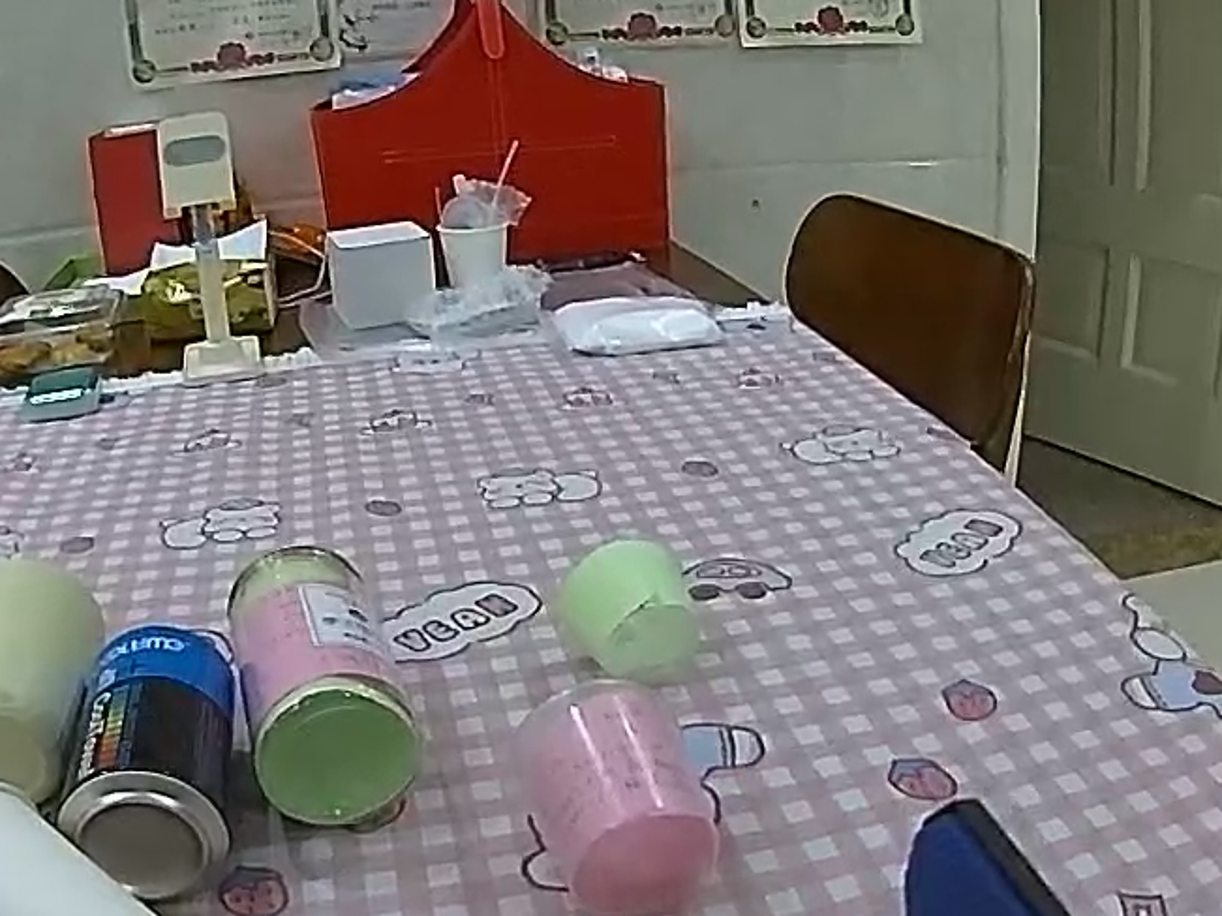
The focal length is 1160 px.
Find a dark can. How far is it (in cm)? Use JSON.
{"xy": [158, 717], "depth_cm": 43.1}
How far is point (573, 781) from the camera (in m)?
0.395
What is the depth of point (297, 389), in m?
0.989
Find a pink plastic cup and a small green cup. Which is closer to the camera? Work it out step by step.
Pink plastic cup: at (616, 802), depth ≈ 37.8 cm
Small green cup: at (627, 607), depth ≈ 51.3 cm
Comparison: 37.8 < 51.3
Answer: pink plastic cup
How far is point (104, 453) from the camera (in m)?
0.881
